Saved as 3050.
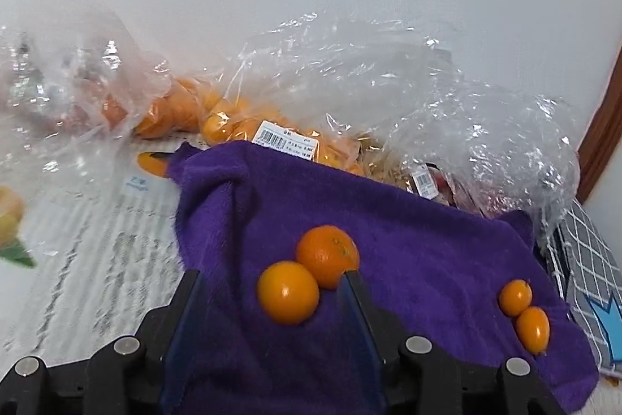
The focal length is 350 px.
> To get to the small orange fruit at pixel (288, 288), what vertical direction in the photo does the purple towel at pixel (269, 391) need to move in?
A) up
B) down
A
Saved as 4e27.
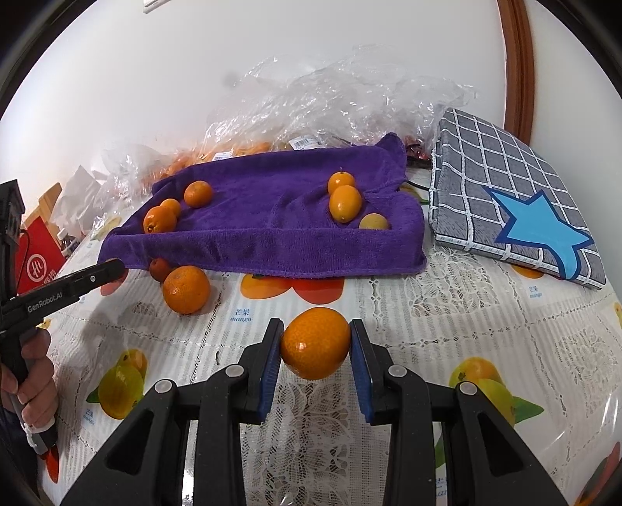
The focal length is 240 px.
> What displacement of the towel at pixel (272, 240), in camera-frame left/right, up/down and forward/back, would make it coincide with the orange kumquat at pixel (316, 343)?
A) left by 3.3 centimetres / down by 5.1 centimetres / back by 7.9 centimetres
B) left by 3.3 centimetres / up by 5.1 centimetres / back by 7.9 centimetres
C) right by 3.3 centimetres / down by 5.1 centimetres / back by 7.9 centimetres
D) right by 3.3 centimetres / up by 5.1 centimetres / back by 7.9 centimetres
C
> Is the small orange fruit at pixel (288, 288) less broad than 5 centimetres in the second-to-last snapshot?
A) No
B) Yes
B
